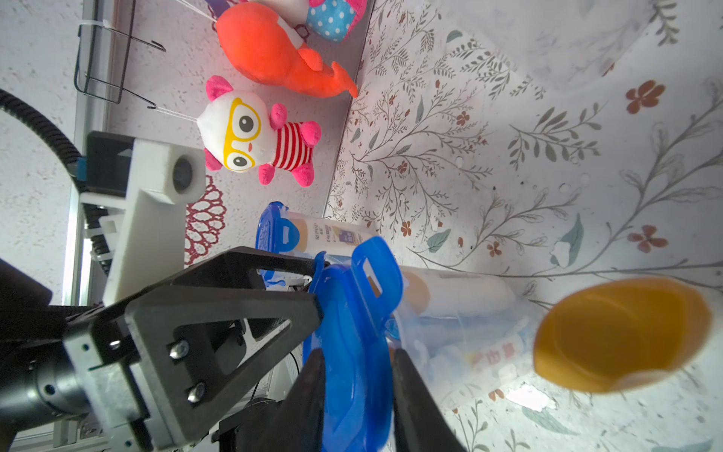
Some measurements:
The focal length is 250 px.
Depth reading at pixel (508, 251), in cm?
20.6 cm

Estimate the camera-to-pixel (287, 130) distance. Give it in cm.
44.0 cm

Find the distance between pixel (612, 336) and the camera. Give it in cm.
6.7 cm

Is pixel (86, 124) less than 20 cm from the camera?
No

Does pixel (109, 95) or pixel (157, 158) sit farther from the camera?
Pixel (109, 95)

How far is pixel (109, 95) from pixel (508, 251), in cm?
54.8 cm

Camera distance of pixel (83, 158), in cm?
13.3 cm

